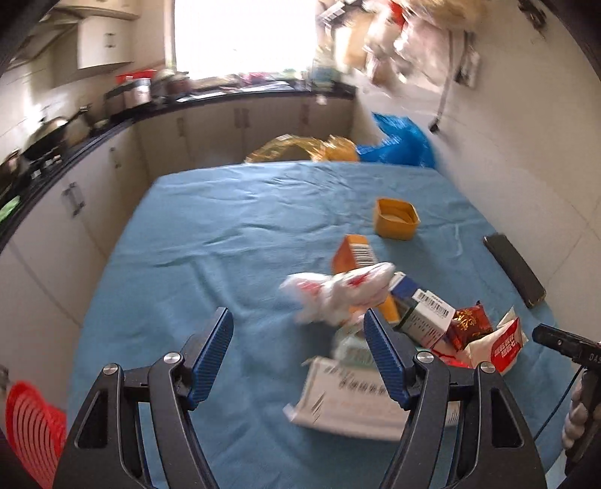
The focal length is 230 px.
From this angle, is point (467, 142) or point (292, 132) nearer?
point (467, 142)

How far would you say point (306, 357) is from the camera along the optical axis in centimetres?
19.2

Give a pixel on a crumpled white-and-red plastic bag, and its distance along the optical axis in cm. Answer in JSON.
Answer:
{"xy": [338, 292], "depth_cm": 17.3}

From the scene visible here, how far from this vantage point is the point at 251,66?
142.0cm

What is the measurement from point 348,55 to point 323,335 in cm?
145.3

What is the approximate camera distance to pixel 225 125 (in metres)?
1.241

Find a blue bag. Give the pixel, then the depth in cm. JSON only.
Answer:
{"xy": [402, 145], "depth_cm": 69.3}

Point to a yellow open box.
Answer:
(394, 218)

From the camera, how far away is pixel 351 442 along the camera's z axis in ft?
0.441

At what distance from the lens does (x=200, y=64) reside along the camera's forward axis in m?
1.315

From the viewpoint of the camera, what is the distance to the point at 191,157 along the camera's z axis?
1.334m

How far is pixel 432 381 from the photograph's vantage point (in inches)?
2.25

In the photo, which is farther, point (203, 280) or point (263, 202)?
point (263, 202)

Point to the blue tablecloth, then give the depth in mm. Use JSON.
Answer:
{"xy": [210, 241], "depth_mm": 296}

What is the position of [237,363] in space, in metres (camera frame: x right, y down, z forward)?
(-0.054, 0.102, 0.184)

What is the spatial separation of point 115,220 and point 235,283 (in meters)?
1.187

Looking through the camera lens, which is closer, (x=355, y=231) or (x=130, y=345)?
(x=130, y=345)

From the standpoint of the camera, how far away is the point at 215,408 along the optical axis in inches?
5.94

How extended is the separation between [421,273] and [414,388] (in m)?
0.242

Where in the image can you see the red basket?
(30,429)

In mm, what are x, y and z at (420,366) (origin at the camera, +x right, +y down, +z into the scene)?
(44, 42, 66)

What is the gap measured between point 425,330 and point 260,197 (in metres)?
0.311

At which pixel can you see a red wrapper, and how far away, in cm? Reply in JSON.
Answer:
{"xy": [470, 324], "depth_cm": 18.4}
